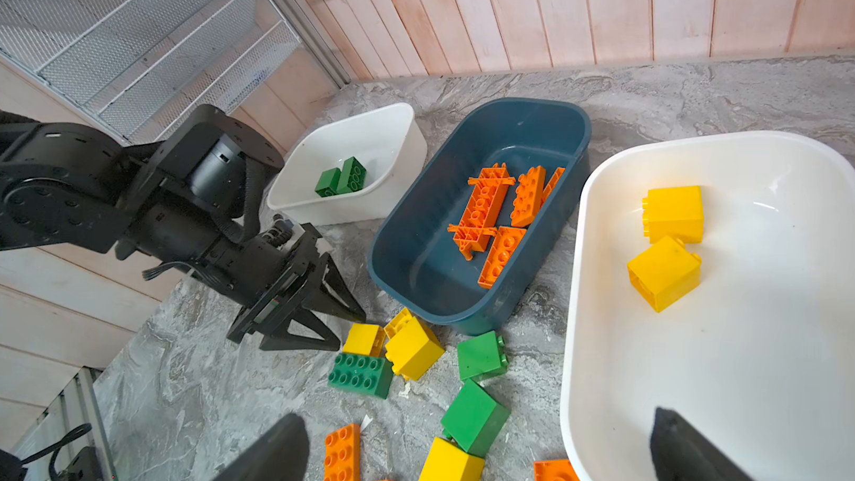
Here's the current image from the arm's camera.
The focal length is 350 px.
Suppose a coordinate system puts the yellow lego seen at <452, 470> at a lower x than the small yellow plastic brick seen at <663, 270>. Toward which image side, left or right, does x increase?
right
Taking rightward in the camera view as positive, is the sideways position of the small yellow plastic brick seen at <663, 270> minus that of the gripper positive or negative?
positive
